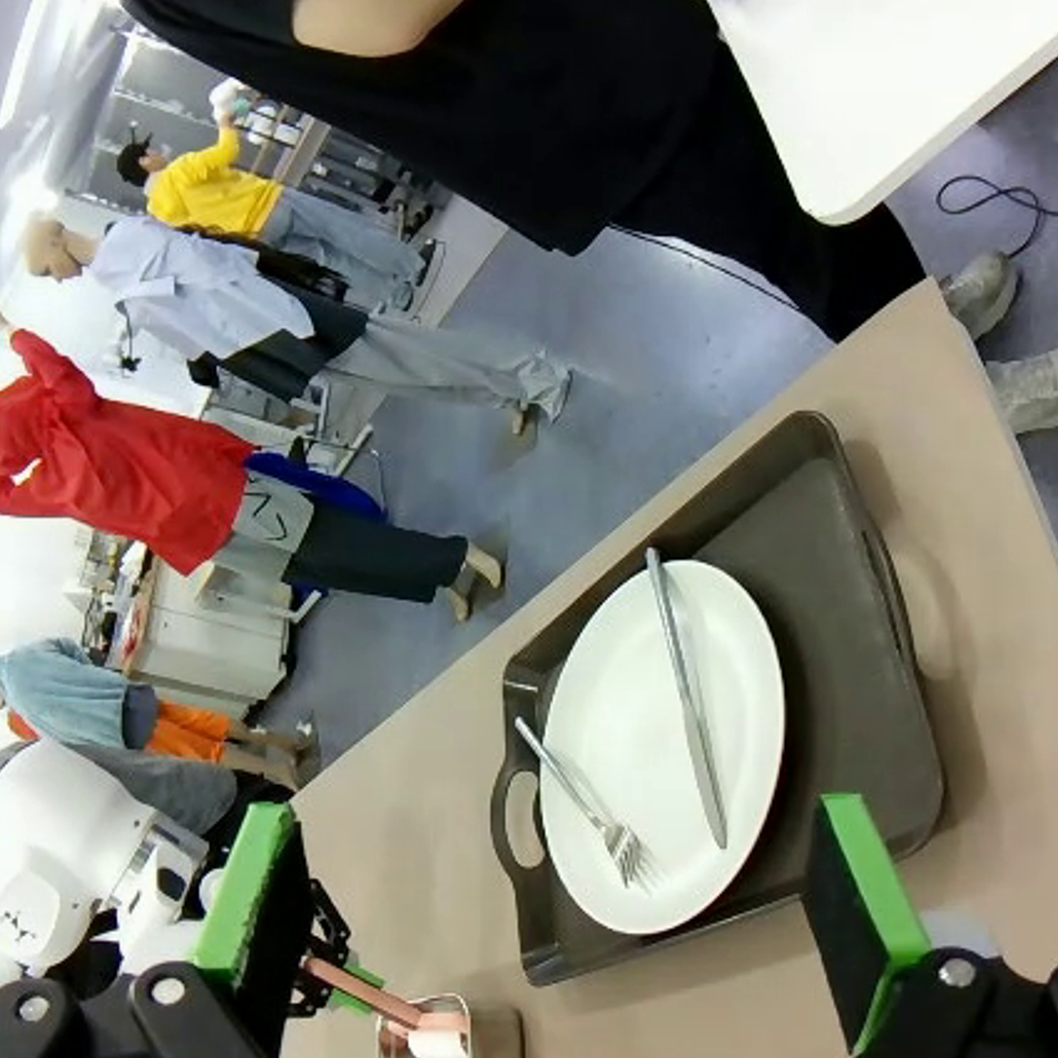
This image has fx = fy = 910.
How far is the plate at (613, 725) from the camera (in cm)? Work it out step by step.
True size ~ 25.3 cm
Edges: (650, 931), (675, 563)
Size in pixels = sqrt((675 - 650)**2 + (931 - 563)**2) = 369 px
Distance from the camera = focal length * true size / size in pixels = 910 * 25.3 / 369 = 62.4 cm
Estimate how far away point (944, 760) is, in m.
0.445
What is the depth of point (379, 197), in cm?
439.4
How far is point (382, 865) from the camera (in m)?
0.984
